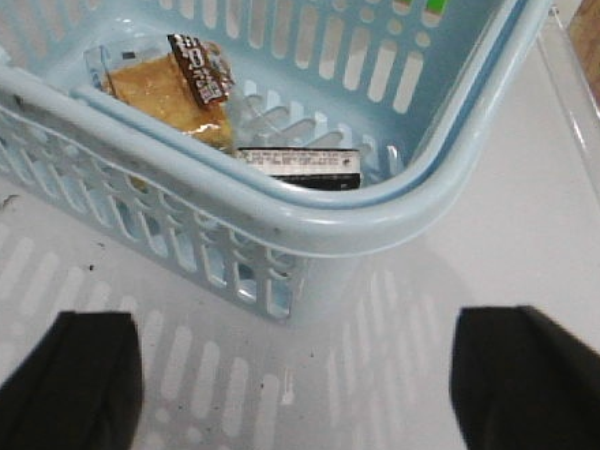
Please determine whether the point at column 419, row 285 is closer to the camera than the point at column 310, row 213. Reply YES or NO. -> NO.
Guess how far the point at column 593, row 147 is from the lens. [mm] A rough figure will do. Leave out the unit. -> 488
Find the distance between the point at column 405, row 434 and the camera. [mm] A rough figure will do. Leave out the unit. -> 379
Checking: how far is the point at column 574, row 322 from my camera right now? [mm] A rough figure will do. Leave out the unit. -> 421
how far away is the point at column 262, row 297 from the camera in this shot
[mm] A rough figure will do. Leave out the unit. -> 363
Estimate how far the point at column 262, row 297 lies from the point at column 310, row 213 in the physical scene. [mm] A rough figure will do. Leave out the unit. -> 148
